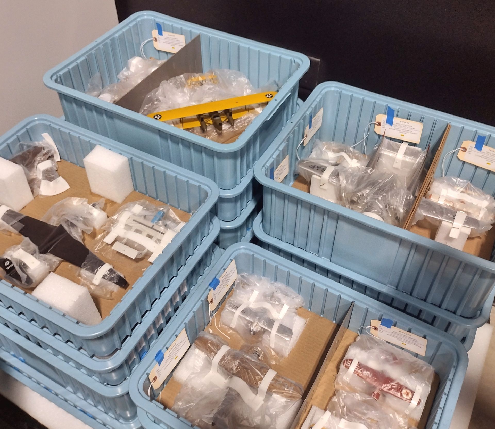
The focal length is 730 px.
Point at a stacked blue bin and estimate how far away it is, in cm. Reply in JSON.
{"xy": [174, 138], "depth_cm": 154.5}
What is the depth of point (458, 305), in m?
1.468
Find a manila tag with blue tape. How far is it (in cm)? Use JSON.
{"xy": [168, 360], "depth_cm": 147.0}
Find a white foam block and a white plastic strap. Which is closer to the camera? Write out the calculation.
White foam block: at (68, 298), depth ~ 136.4 cm
White plastic strap: at (277, 325), depth ~ 155.5 cm
Compare the depths: 136.4 < 155.5
Answer: white foam block
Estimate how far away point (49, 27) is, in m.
1.845
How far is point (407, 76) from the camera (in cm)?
172.3
